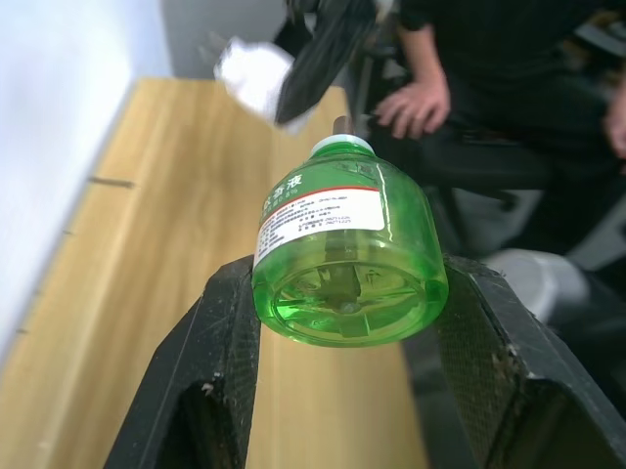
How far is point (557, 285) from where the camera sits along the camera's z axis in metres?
0.339

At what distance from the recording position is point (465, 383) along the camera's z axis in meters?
0.074

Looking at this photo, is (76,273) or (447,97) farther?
(447,97)

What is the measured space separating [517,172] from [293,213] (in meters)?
0.933

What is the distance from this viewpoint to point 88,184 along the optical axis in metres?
0.377

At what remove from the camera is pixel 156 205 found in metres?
0.401

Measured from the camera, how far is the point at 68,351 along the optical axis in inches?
11.45

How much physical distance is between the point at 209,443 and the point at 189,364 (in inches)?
0.56

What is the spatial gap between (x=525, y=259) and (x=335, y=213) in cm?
35.1

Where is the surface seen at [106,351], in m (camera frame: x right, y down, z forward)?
(-0.157, 0.091, 0.292)

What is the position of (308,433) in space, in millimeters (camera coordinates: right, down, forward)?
(-2, 137, 261)

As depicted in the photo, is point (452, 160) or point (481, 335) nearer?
point (481, 335)

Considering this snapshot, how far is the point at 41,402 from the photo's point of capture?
266mm

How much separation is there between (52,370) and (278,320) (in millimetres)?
279

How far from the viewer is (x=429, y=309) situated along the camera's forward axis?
0.082 m

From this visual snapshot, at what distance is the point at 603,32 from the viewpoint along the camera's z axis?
0.870 m

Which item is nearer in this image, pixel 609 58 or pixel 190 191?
pixel 190 191
